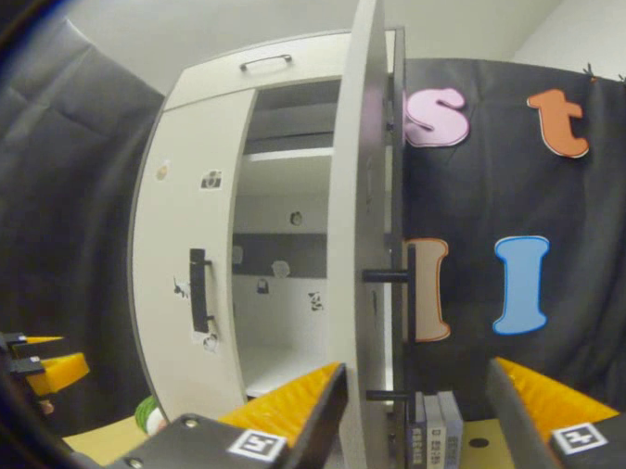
**Compared with the spot at pixel x=468, y=111, is the spot at pixel x=469, y=446 farther from the camera?**
Nope.

**What is the distance between the camera and the spot at pixel x=310, y=234, in millimeters? Answer in a sentence.**
The camera is separated from the spot at pixel x=310, y=234 by 750 mm.

**Taking 36 mm as the threshold, is the spot at pixel x=542, y=414 beyond it from the camera?**
Yep.

**the depth at the spot at pixel x=461, y=126, in millimeters? Answer in a sentence.**
From the look of it, the spot at pixel x=461, y=126 is 700 mm from the camera.

**Let me know the depth of the spot at pixel x=251, y=145. I need it in millimeters. Answer in a sentence.**
The range from the camera to the spot at pixel x=251, y=145 is 817 mm.

